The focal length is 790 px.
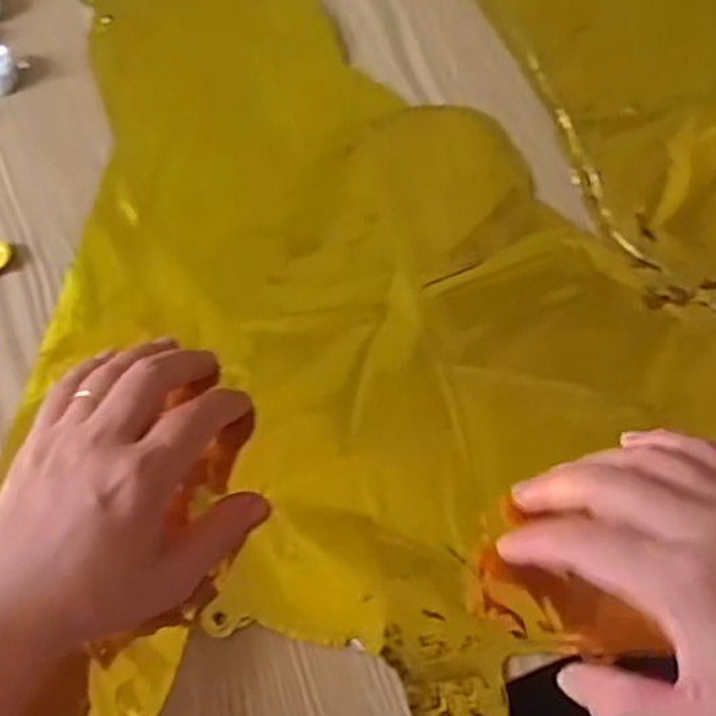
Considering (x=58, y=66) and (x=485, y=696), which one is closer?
(x=485, y=696)

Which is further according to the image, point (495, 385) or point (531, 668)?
point (495, 385)

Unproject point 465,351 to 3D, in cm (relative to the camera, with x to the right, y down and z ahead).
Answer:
(4.9, -0.1, 37.8)

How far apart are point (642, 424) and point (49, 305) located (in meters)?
0.29

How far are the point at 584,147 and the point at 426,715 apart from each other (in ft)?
0.94

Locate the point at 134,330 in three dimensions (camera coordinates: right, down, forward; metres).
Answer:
(-0.109, -0.013, 0.378)

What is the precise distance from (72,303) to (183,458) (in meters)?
0.12

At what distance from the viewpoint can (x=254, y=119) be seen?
1.384ft

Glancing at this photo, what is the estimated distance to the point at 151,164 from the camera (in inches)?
16.33

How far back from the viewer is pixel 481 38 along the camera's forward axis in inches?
17.81

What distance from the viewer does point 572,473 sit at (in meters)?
0.32

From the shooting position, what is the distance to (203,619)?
0.33m

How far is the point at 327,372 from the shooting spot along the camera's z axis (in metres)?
0.37

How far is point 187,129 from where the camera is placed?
0.42 m

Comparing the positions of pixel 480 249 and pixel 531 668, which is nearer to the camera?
pixel 531 668

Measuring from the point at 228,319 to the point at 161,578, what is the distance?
13.5cm

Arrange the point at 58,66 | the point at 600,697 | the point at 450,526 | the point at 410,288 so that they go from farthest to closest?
the point at 58,66 > the point at 410,288 > the point at 450,526 > the point at 600,697

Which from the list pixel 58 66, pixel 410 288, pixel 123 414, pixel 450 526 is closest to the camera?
pixel 123 414

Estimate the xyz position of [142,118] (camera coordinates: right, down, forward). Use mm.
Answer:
(-114, -123, 424)

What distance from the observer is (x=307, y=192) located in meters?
0.41

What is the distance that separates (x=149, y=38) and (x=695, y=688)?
401 mm

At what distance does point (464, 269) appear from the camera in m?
0.40

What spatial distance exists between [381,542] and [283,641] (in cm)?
6.1
